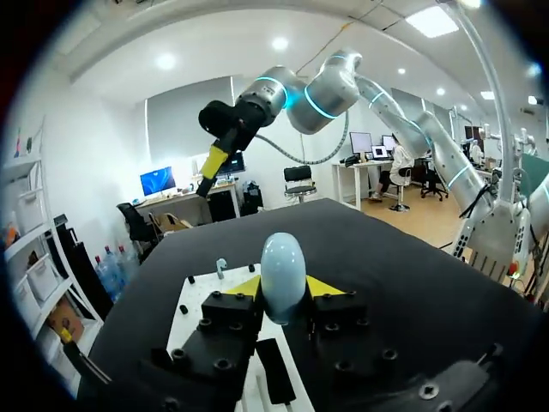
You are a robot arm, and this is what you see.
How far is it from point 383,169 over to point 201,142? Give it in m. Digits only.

2.886

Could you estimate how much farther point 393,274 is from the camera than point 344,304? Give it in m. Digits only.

0.166

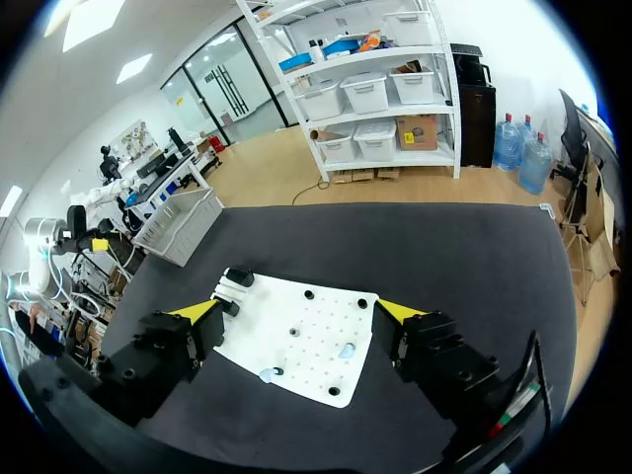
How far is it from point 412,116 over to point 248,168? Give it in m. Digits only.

2.212

